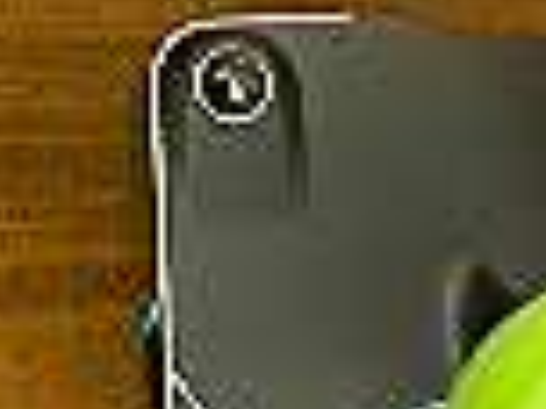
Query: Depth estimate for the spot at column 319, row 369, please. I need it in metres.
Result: 0.414m
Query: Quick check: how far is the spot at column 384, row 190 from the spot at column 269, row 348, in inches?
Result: 5.4in
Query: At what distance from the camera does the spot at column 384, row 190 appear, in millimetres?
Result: 459mm
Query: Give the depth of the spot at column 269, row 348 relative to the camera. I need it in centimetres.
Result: 41.5cm
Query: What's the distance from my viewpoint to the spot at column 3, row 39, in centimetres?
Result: 56.7cm
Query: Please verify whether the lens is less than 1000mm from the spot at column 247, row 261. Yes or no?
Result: yes
